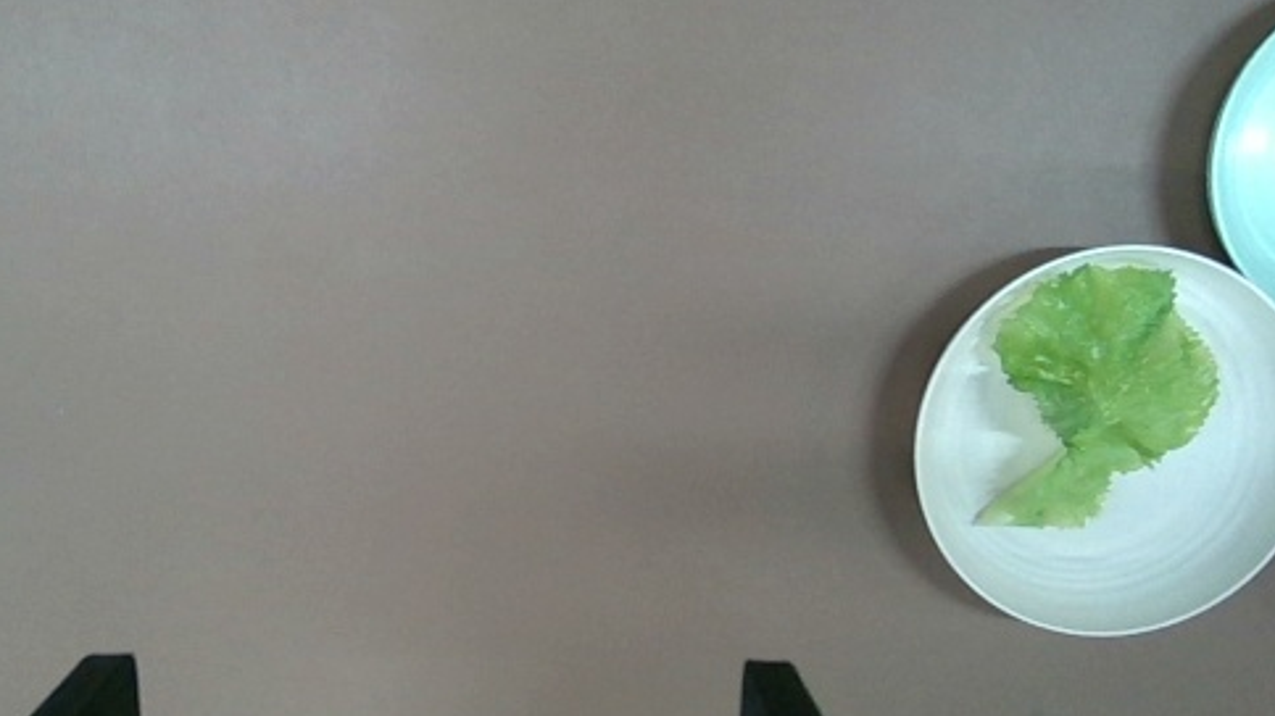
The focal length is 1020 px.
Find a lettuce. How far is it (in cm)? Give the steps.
Location: (1118, 375)
Edge pixels: (1092, 518), (1114, 269)
Apparent size = sqrt((1114 - 1092)^2 + (518 - 269)^2) = 250 px
True size: about 14.6 cm
Depth = focal length * true size / apparent size = 1020 * 14.6 / 250 = 59.6 cm
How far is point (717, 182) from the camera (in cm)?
58.2
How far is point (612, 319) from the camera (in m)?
0.594
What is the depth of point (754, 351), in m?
0.595
